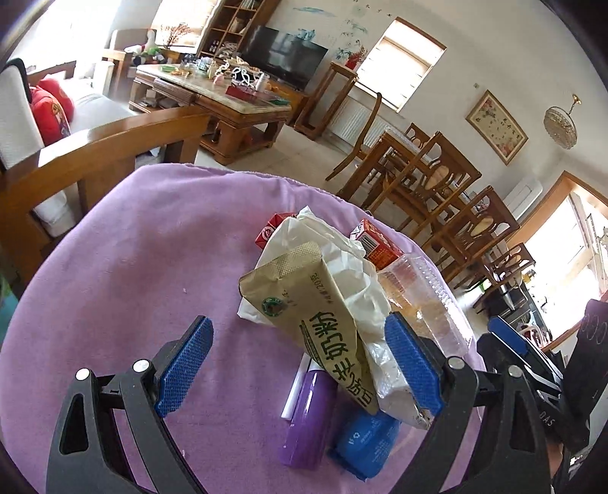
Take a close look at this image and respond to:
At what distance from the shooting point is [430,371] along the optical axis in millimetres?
66

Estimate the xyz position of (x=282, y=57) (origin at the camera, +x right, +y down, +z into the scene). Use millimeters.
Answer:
(-240, -2761, 2438)

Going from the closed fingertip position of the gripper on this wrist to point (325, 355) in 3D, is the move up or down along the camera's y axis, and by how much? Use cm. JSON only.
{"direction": "down", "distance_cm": 2.5}

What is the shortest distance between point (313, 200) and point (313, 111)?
3.19 meters

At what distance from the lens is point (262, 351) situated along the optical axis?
0.16 m

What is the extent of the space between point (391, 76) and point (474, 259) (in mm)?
2700

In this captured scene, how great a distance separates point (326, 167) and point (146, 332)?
2.56 metres

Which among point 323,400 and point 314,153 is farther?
point 314,153

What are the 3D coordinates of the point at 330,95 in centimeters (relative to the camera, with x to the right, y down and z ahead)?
(42.8, -214.8, 264.4)

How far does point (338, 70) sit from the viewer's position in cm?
226.3

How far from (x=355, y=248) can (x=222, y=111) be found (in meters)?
1.54

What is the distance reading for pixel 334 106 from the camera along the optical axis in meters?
2.58

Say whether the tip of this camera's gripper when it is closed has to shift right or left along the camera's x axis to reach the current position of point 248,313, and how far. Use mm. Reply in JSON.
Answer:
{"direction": "left", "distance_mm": 37}

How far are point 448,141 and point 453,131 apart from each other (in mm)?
2158

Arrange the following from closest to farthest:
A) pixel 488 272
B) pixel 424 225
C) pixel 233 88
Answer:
1. pixel 233 88
2. pixel 424 225
3. pixel 488 272

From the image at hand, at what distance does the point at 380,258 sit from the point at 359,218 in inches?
3.73

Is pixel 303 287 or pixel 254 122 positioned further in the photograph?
pixel 254 122

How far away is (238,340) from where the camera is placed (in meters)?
0.15

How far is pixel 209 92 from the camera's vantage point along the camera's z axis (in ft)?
4.09

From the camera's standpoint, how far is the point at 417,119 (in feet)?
8.59

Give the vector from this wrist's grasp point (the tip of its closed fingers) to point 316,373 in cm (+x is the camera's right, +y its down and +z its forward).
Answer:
(1.2, 4.5, 1.3)

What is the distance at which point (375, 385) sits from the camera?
0.12 metres

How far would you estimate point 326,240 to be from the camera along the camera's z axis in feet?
0.56

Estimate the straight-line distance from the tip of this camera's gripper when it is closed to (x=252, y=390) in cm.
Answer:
6.2

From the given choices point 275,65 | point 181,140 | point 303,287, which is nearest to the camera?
point 303,287

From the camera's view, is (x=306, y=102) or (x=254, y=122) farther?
(x=306, y=102)

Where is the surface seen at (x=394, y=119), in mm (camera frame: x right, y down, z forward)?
(1353, -1925, 2746)
